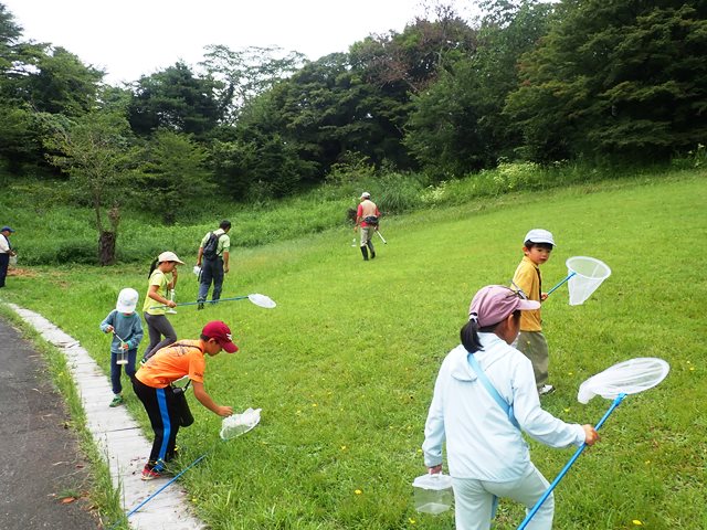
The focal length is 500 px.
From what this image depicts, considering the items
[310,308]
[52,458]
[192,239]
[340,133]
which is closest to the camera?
[52,458]

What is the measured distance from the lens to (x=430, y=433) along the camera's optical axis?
2717 millimetres

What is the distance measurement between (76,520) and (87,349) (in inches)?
213

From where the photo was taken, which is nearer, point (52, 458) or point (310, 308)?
point (52, 458)

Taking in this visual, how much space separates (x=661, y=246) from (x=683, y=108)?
1375cm

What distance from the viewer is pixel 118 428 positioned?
5.39 metres

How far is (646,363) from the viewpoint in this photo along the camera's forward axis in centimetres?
290

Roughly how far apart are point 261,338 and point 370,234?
21.1 feet

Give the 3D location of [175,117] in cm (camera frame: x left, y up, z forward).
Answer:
(1452, 1201, 4034)

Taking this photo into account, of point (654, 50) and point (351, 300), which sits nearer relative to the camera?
point (351, 300)

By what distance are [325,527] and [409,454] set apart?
3.43 ft

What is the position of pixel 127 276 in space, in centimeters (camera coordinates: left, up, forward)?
(807, -41, 1770)

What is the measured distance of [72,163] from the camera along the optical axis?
2173 centimetres

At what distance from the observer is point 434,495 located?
3.02 metres

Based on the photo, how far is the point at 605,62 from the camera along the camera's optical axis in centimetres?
2098

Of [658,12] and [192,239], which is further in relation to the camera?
[192,239]

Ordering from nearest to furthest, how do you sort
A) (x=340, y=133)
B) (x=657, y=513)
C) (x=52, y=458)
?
1. (x=657, y=513)
2. (x=52, y=458)
3. (x=340, y=133)

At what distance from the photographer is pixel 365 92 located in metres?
38.7

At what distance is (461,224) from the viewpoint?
17.4m

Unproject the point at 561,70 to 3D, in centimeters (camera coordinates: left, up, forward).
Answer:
(-924, 866, 2200)

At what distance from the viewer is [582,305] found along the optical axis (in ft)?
24.4

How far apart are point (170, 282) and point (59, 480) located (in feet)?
14.5

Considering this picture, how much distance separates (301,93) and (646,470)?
40.4 m
